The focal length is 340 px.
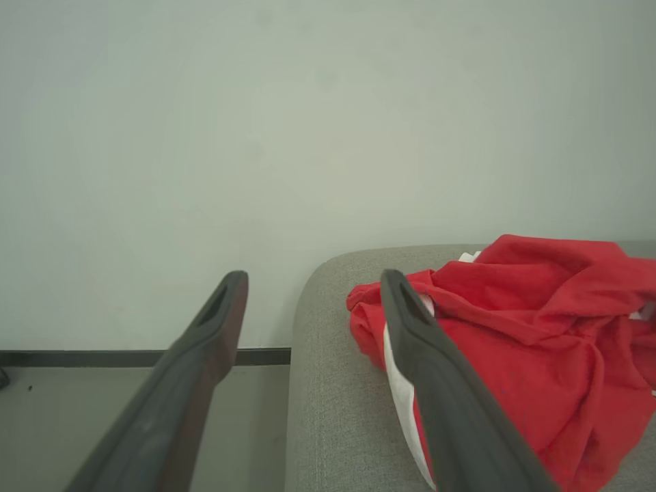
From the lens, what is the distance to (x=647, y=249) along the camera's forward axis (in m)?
0.491

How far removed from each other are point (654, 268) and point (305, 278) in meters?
0.510

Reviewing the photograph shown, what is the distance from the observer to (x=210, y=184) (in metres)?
0.548

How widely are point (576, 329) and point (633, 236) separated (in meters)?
0.551

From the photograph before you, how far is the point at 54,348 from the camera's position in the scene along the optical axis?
29.30 inches

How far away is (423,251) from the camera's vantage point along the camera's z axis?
0.504m

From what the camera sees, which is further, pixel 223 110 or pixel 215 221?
pixel 215 221

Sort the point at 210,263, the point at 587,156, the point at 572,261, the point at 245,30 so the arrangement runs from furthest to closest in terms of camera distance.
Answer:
1. the point at 210,263
2. the point at 587,156
3. the point at 245,30
4. the point at 572,261

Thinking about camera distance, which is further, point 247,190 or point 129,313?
point 129,313

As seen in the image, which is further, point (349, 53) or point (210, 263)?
point (210, 263)

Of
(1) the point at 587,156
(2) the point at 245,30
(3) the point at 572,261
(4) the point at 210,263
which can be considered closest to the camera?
(3) the point at 572,261

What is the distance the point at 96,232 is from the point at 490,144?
672mm

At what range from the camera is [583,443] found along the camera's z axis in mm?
160

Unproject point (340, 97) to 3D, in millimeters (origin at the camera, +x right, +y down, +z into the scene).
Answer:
(17, -207, 483)

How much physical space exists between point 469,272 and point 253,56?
1.290 feet

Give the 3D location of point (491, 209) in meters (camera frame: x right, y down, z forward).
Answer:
(0.271, -0.060, 0.561)

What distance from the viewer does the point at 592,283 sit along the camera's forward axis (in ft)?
0.649

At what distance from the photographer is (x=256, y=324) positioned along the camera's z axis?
0.707 meters

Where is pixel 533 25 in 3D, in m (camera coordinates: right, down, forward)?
(0.258, -0.277, 0.432)

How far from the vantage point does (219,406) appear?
675 mm

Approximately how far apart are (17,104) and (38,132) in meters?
0.044

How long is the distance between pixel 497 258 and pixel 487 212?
0.316 m

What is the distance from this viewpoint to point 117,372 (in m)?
0.754
